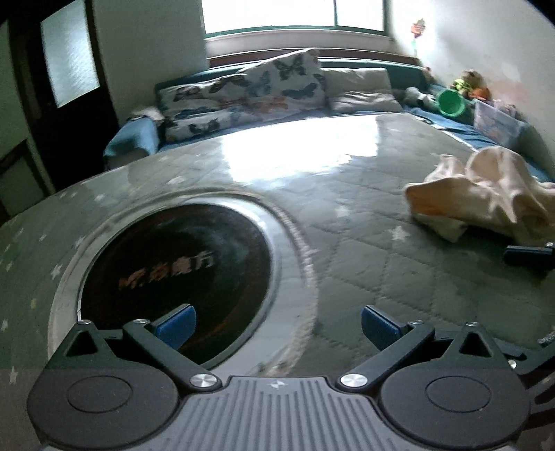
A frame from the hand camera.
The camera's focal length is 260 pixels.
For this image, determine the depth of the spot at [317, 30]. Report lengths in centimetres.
190.2 cm.
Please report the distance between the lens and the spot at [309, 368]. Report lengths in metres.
0.167 m.
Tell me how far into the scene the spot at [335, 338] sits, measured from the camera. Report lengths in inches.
7.2 in.
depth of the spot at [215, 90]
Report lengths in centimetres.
144.6 cm.
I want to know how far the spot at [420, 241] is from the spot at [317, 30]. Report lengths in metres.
2.719 m.
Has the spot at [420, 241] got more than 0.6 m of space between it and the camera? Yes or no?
No.
